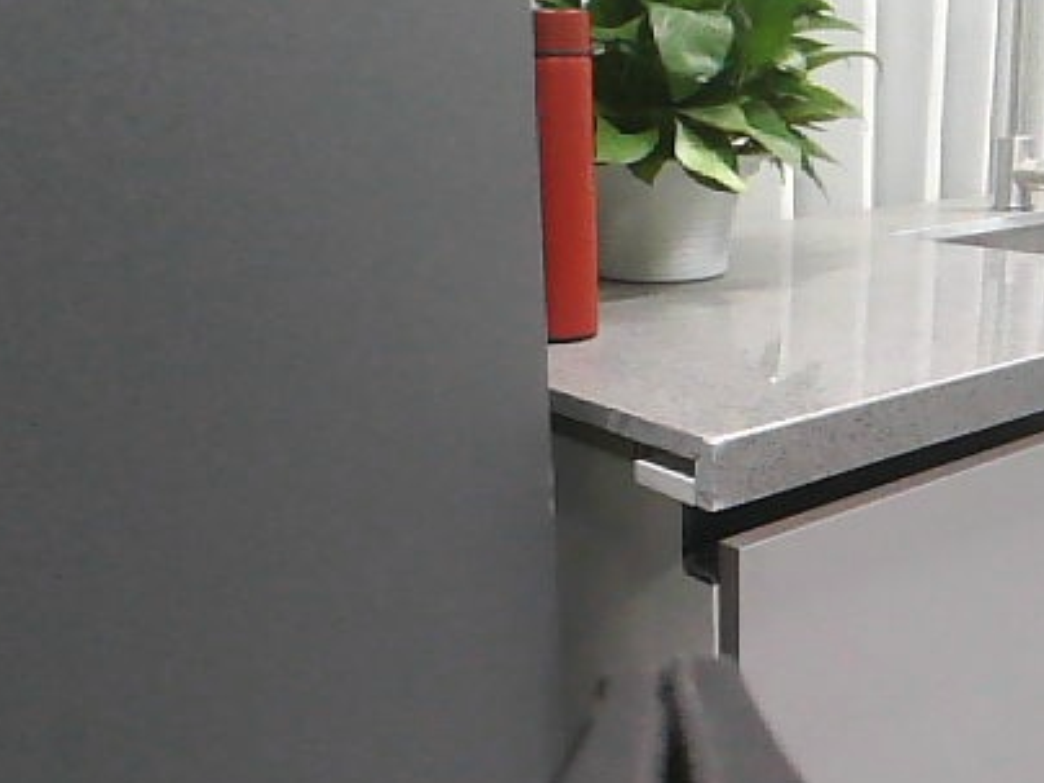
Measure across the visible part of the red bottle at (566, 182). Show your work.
True size ≈ 23.6 cm
Edges: (561, 10), (572, 338)
Apparent size = √((572 - 561)² + (338 - 10)²) = 328 px
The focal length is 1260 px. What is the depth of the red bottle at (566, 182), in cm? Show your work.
Distance = focal length × true size / apparent size = 1260 × 23.6 / 328 = 90.7 cm
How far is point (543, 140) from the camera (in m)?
0.904
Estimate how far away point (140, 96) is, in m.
0.427
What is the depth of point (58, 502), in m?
0.426
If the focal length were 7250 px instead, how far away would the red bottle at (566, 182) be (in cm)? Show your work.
Distance = focal length × true size / apparent size = 7250 × 23.6 / 328 = 521.6 cm
